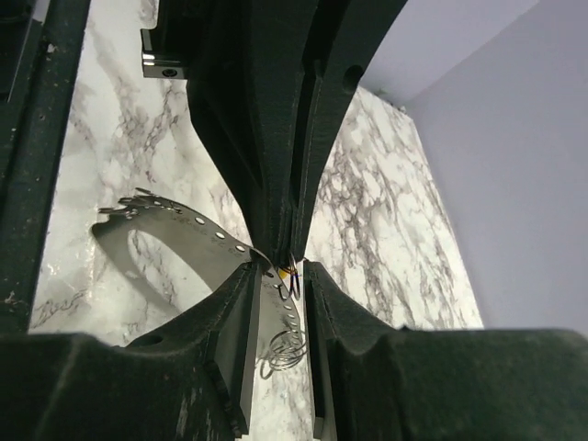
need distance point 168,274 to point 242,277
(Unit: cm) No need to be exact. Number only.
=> 23
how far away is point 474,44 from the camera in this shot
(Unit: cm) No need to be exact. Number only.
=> 79
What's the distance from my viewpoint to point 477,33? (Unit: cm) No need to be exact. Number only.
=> 77
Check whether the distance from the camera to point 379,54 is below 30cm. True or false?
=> False.
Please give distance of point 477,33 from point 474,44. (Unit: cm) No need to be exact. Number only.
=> 3
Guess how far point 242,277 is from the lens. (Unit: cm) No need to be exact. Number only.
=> 12
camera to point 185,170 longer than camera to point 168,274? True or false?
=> True.
